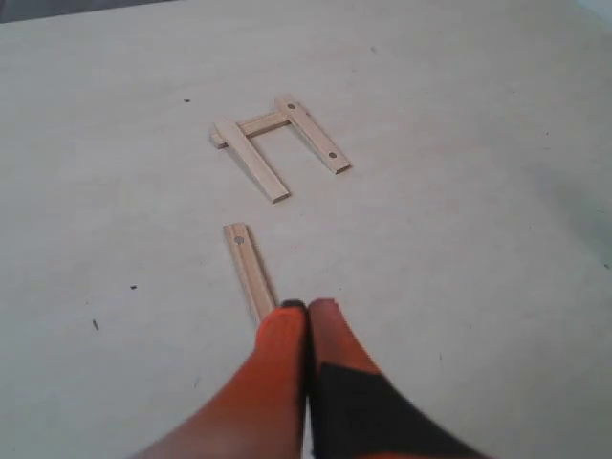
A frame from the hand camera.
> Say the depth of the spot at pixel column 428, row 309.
Maybe 14.9 in.
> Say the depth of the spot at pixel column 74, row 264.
Maybe 14.0 in.
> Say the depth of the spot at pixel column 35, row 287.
Maybe 13.4 in.
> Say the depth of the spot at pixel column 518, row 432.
Maybe 12.9 in.
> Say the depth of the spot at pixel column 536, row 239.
Maybe 17.6 in.
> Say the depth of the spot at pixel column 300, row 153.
Maybe 18.5 in.
